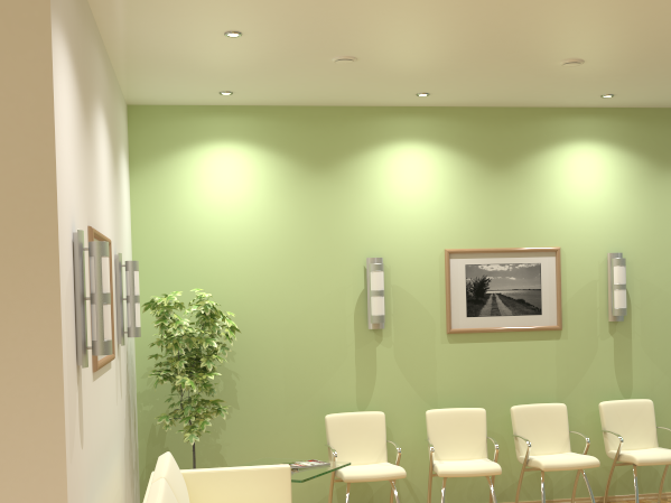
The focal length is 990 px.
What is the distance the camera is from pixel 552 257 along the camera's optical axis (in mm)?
8310

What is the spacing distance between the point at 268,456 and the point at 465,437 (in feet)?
5.23

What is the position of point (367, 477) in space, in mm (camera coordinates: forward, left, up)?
(7262, -240, -1676)

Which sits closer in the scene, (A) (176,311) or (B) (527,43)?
(B) (527,43)

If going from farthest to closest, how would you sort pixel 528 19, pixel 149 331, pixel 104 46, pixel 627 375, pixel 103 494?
pixel 627 375, pixel 149 331, pixel 104 46, pixel 528 19, pixel 103 494

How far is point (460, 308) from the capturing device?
8.19m

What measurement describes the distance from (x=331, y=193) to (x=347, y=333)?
44.9 inches

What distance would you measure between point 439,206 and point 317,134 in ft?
3.79

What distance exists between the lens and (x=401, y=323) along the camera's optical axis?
26.6 ft

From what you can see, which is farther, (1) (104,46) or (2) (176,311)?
(2) (176,311)

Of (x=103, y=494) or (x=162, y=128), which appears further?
(x=162, y=128)

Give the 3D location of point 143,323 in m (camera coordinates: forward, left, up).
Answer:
(7.84, 1.50, -0.57)

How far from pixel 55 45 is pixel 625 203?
575 cm

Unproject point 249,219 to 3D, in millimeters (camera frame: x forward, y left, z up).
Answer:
(7990, 686, 255)

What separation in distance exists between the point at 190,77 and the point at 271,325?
2.09m

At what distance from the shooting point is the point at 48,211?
3788 mm

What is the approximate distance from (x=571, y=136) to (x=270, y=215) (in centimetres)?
263

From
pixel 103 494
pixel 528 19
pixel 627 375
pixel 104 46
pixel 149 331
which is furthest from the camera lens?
pixel 627 375

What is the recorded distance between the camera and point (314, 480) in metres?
7.96

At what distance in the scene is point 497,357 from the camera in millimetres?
8209

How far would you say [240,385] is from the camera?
791 centimetres

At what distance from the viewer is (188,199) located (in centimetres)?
793

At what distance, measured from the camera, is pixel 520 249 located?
27.1 ft
